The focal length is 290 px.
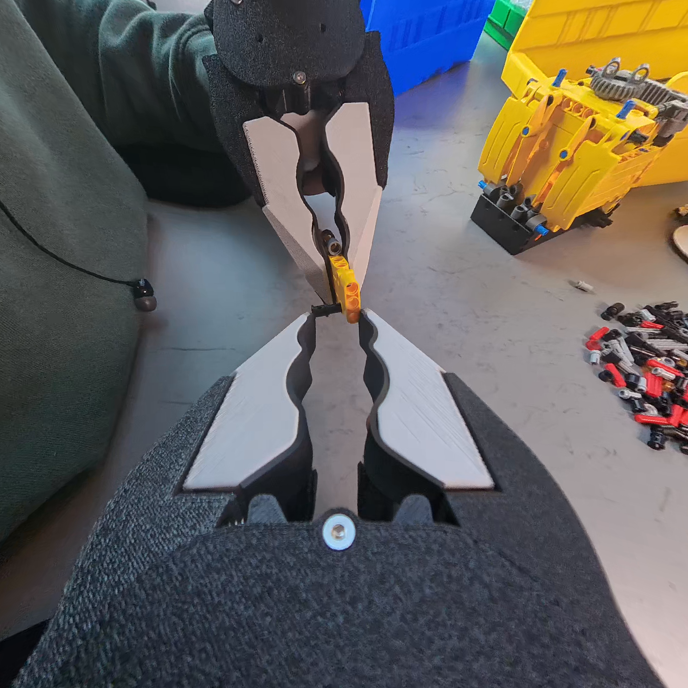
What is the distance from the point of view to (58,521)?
0.147 meters

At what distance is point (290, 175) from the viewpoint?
0.150 metres

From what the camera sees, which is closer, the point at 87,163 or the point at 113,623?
the point at 113,623

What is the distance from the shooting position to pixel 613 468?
16.9 cm

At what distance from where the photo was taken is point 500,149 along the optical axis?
224 mm

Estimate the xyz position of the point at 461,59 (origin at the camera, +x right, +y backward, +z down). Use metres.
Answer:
(0.179, -0.445, -0.434)

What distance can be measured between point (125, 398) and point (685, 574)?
1.026ft

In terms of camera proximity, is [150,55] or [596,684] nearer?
[596,684]

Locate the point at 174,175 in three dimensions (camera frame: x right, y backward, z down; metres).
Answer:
(-0.154, -0.265, -0.153)

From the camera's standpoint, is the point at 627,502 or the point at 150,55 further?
the point at 150,55

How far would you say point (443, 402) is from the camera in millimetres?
84

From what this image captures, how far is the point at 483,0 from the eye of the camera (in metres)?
0.390

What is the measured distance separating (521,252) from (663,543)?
0.208 m

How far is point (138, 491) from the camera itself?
6.1cm

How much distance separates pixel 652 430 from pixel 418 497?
0.209 m

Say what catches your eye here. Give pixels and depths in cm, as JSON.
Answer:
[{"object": "beam", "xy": [348, 291], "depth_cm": 14.1}, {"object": "pin", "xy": [325, 309], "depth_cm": 15.1}, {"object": "blue bin", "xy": [420, 38], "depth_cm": 35.6}, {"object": "yellow brick model", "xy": [560, 159], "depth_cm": 19.1}, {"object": "green sleeve", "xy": [87, 87], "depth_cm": 24.5}]

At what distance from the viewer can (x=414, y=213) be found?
276 mm
